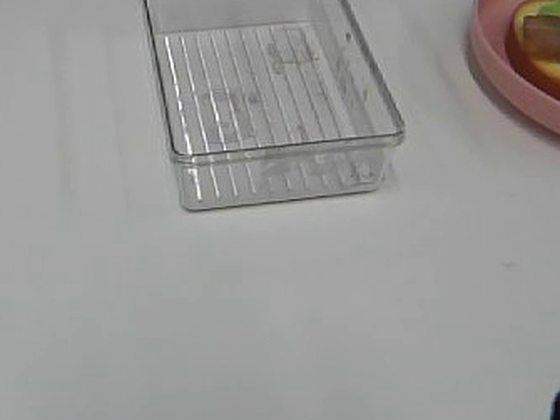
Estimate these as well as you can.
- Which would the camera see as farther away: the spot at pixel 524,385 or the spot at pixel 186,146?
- the spot at pixel 186,146
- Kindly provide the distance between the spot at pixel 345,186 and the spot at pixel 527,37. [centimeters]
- 18.1cm
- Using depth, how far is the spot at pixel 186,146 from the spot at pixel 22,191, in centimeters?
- 10.4cm
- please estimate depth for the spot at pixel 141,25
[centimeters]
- 59.4cm
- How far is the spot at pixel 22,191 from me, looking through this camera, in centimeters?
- 47.8cm
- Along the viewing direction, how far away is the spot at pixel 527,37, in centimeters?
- 57.2cm
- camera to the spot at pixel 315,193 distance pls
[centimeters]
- 48.7cm
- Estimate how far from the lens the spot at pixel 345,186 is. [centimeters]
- 48.9cm
